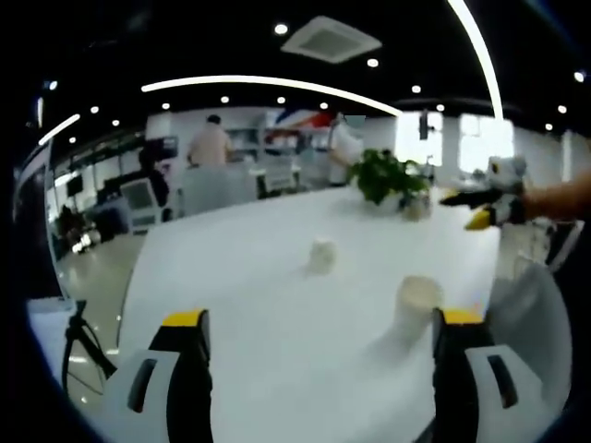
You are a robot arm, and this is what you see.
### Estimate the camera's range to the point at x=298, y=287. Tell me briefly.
It's roughly 42.1 centimeters from the lens.

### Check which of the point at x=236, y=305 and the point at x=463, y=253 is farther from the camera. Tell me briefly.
My answer is the point at x=463, y=253.

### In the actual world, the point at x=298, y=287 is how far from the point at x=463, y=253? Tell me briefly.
Straight line: 54.2 centimeters.

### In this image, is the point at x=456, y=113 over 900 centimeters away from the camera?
no

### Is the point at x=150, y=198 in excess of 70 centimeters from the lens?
yes

